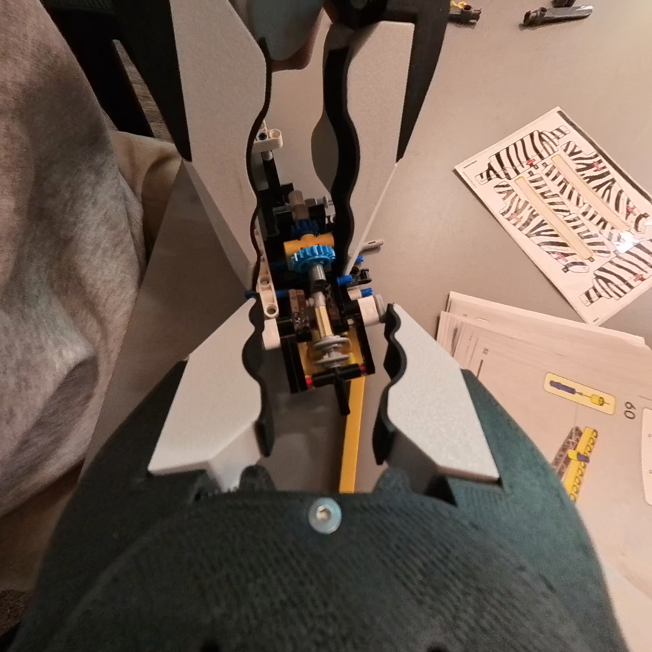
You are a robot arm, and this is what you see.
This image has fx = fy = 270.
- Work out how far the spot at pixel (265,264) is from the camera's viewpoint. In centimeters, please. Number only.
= 14.4
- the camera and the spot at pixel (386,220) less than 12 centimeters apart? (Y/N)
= N
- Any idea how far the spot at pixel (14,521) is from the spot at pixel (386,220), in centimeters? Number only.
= 33.0
